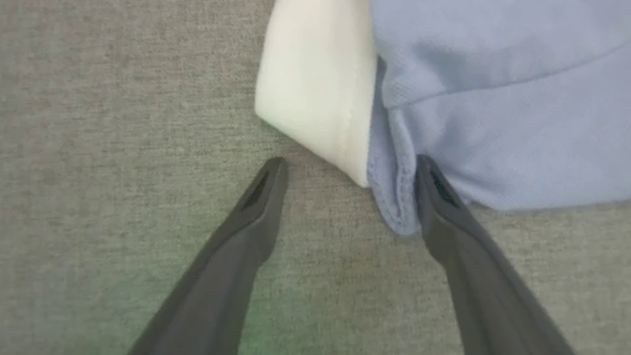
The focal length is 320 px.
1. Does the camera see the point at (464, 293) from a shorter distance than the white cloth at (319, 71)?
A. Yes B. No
A. Yes
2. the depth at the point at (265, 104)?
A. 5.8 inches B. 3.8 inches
B. 3.8 inches
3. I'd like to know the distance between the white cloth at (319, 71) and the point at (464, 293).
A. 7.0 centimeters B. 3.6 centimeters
A. 7.0 centimeters
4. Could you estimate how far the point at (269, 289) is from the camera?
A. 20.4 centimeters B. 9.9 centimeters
B. 9.9 centimeters
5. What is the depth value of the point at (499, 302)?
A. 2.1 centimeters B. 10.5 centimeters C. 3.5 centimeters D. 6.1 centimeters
D. 6.1 centimeters
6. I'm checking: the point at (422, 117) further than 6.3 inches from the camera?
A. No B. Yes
A. No
